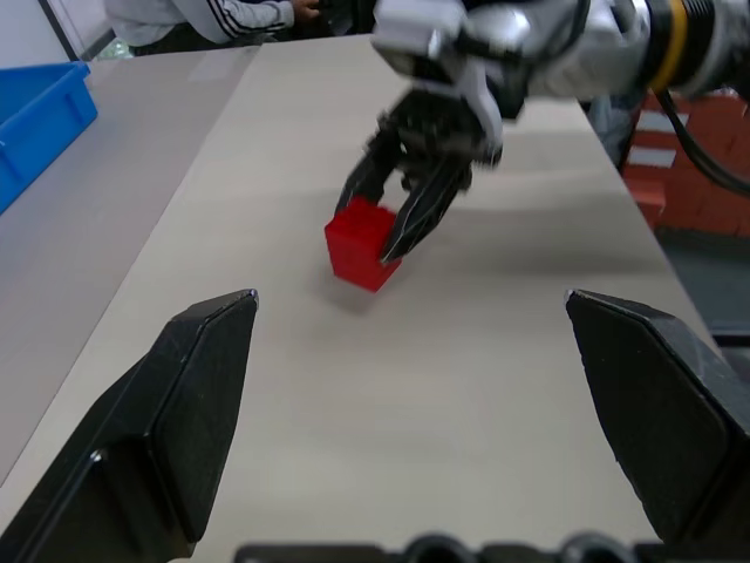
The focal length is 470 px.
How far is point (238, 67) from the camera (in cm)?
62.3
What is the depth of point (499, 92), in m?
0.264
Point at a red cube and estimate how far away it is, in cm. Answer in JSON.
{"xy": [362, 242], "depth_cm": 26.7}
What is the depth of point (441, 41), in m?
0.214
